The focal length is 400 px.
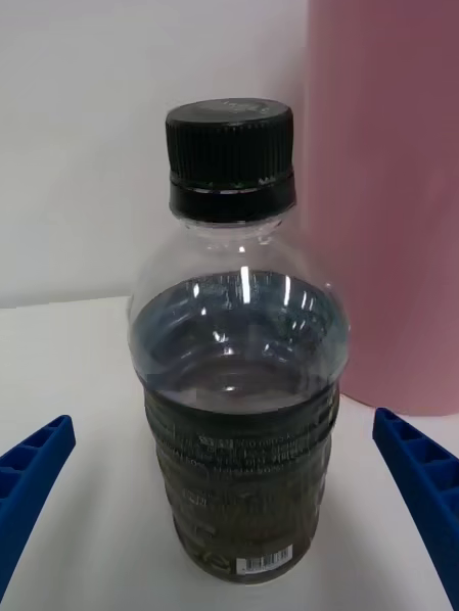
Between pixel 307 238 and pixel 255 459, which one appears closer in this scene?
pixel 255 459

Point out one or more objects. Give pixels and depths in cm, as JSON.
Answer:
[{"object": "PET bottle", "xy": [238, 380], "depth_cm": 10.0}]

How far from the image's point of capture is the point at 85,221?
0.316 meters

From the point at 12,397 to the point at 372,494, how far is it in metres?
0.227

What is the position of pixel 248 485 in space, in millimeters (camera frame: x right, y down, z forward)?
(6, 55, 121)

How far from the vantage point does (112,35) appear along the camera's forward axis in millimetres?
250

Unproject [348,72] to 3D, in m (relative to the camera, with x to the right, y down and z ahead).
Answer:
(0.046, -0.091, 0.157)

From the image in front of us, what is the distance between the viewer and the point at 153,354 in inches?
4.27

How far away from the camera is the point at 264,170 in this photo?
0.090 meters

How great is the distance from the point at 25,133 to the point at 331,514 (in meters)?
0.306

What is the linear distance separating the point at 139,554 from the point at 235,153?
177 mm

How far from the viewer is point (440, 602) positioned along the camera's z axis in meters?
0.158

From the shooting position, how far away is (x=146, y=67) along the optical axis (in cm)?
26.1

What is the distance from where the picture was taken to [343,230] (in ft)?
0.630

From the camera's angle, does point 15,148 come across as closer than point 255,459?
No

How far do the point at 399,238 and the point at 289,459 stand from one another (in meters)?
0.110

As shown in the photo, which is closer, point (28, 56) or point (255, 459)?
point (255, 459)

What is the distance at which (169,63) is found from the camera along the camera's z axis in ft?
0.855
